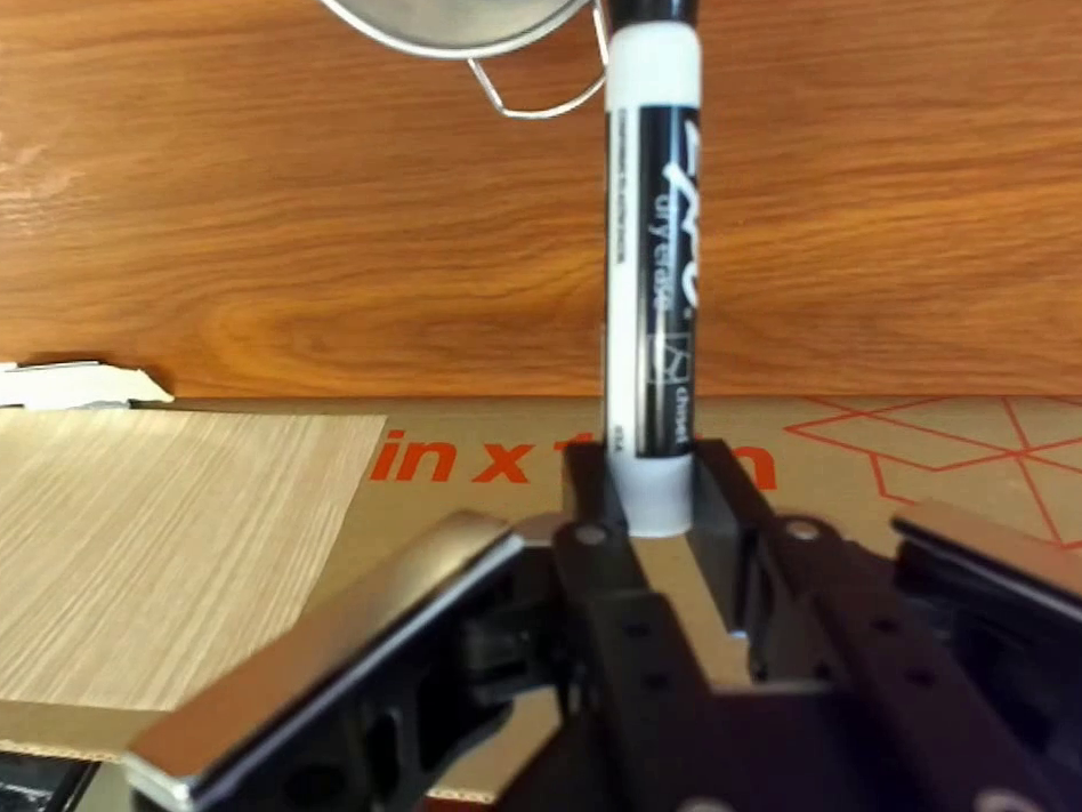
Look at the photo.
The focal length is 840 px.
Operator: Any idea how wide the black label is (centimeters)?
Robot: Around 1.0 cm across.
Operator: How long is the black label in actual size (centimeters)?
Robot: 6.3 cm.
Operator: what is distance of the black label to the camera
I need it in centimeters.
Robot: Depth: 14.8 cm.
